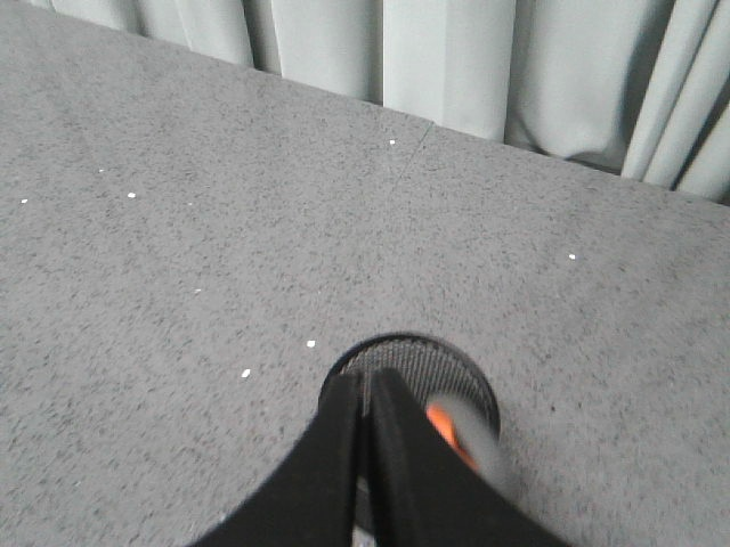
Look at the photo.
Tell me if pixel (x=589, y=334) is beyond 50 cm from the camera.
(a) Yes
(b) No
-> (b)
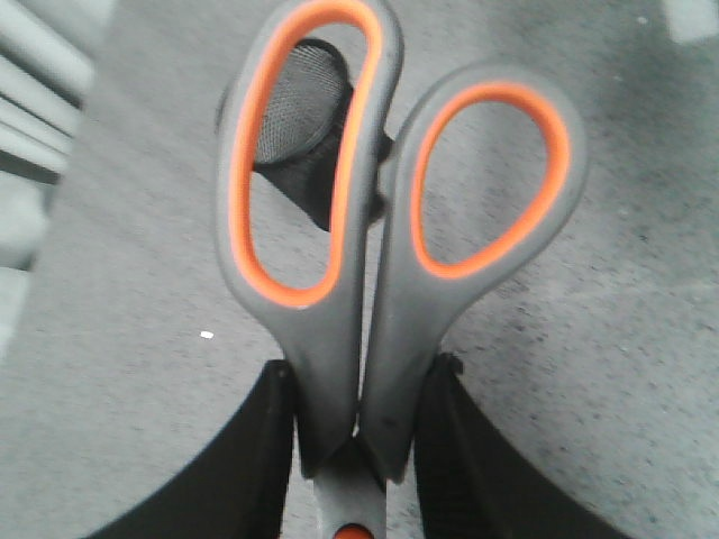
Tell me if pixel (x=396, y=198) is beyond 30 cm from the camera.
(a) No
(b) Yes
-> (a)
